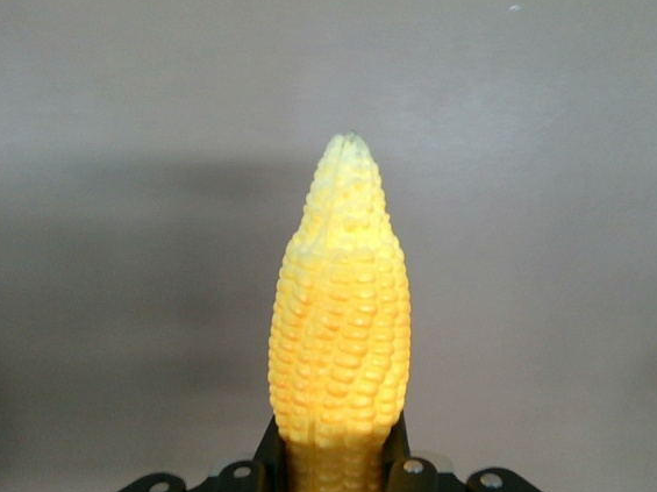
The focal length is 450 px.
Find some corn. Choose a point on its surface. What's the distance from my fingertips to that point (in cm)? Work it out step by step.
Where the fingertips would meet: pixel (339, 428), depth ≈ 16.4 cm
Corn: pixel (338, 344), depth ≈ 12.1 cm
Ahead = object depth - fingertip depth = 12.1 - 16.4 = -4.3 cm
Right of the fingertips ≈ 0.3 cm
Down from the fingertips ≈ -3.8 cm
Distance = √(ahead² + right² + down²) = √((-4.3)² + 0.3² + (-3.8)²) = 5.7 cm
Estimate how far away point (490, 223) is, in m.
0.379
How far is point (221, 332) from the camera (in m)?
0.390
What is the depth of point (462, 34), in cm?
34.4
